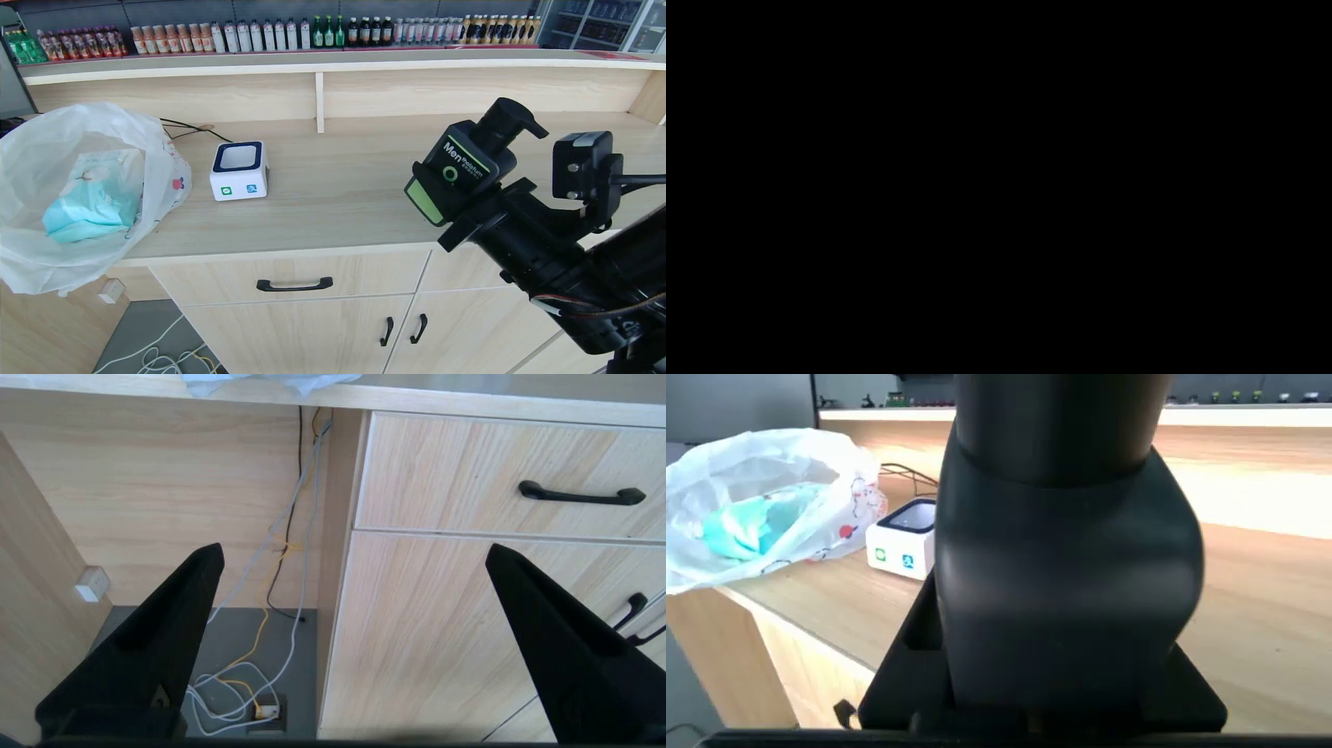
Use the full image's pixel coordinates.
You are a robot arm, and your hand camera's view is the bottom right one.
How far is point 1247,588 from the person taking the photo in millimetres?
389

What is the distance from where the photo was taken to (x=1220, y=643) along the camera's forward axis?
1.023 feet

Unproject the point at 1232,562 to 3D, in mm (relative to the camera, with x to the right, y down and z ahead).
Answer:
(301, 2, 441)

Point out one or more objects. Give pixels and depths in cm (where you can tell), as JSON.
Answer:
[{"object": "translucent shopping bag", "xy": [791, 467], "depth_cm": 60.0}, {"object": "white scanner box", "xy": [904, 546], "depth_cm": 41.0}, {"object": "dark bottle", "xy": [1062, 550], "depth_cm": 4.9}, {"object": "teal package", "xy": [744, 525], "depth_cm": 46.6}, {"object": "black cable", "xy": [912, 475]}, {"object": "wooden table", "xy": [1249, 613], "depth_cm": 35.0}]

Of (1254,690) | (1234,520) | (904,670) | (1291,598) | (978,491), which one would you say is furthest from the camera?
(1234,520)

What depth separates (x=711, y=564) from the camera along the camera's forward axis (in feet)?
1.528

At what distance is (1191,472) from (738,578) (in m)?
0.614

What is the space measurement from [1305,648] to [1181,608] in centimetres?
35.8

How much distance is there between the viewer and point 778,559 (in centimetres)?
43.0

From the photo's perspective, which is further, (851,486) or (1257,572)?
(851,486)

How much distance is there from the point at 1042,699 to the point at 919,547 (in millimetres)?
353

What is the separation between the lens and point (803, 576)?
465 mm

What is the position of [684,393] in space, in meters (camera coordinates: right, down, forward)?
(-0.794, -0.421, 0.857)

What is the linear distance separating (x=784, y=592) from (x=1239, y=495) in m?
0.616

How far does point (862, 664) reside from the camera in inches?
11.96

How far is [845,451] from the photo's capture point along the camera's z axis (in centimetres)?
60.7

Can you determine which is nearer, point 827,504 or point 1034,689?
point 1034,689

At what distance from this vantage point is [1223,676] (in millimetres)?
275
